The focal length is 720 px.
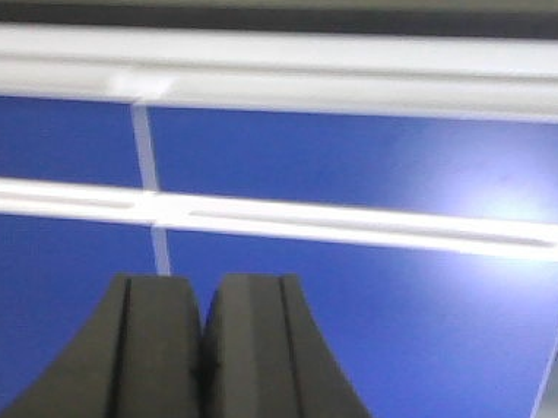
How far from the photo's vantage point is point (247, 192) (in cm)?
63.2

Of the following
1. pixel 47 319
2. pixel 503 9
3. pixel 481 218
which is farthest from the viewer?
pixel 47 319

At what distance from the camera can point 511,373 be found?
0.727 m

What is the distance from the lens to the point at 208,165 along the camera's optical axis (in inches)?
24.14

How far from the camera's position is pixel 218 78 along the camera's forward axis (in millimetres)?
551

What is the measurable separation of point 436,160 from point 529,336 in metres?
0.214

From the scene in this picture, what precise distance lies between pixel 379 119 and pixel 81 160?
0.263 m

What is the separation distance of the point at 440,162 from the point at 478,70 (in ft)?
0.269

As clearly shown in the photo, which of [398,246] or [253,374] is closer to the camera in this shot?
[253,374]

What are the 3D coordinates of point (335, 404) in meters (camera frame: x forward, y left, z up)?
(0.090, -0.007, -0.023)

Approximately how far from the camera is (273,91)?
55.2 centimetres

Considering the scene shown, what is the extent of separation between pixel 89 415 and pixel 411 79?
478 millimetres

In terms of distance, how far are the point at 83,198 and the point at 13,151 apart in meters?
0.077

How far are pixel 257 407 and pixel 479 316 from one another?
62.6 centimetres

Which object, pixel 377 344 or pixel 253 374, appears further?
pixel 377 344

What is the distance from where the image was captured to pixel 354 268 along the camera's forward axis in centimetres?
64.6

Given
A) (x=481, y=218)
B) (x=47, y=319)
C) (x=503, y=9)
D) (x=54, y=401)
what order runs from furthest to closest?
(x=47, y=319) > (x=481, y=218) > (x=503, y=9) > (x=54, y=401)

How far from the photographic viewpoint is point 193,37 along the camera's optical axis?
52.3 centimetres

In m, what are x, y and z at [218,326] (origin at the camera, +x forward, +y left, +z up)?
(0.106, 0.009, -0.017)

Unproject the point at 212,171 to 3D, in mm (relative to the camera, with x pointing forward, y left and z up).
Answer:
(618, 57, 32)

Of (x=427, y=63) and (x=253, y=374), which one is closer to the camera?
(x=253, y=374)

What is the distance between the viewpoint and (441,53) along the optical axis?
0.513 meters

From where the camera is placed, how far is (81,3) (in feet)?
1.682
